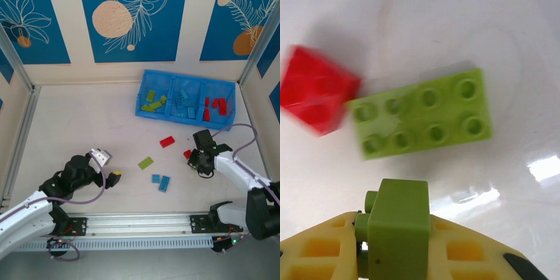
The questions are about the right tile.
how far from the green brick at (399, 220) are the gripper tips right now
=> Around 0.029 m to the green brick at (399, 220).
